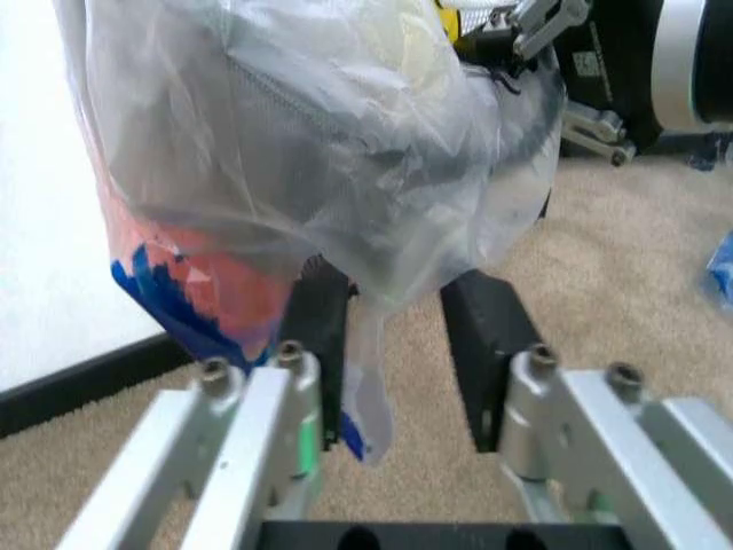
Looking through the camera, pixel <112, 448> is about 444 millimeters away.
The estimated depth of pixel <23, 47> from the camera is 326 millimeters.
Of pixel <584, 266> and pixel <48, 148>, the shallower in depth is pixel <48, 148>.
Pixel <588, 238> appears at a camera distance of 745 millimeters.
The camera is separated from pixel <562, 297> by 631 millimeters.
